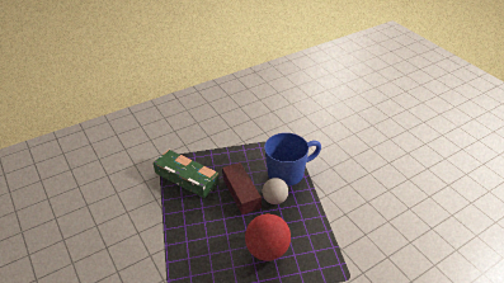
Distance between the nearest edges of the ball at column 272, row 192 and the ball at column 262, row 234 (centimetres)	4.7
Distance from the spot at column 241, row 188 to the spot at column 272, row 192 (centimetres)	5.2
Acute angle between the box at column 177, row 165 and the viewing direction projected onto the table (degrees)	55
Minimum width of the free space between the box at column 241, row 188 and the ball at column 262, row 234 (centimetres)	4.6
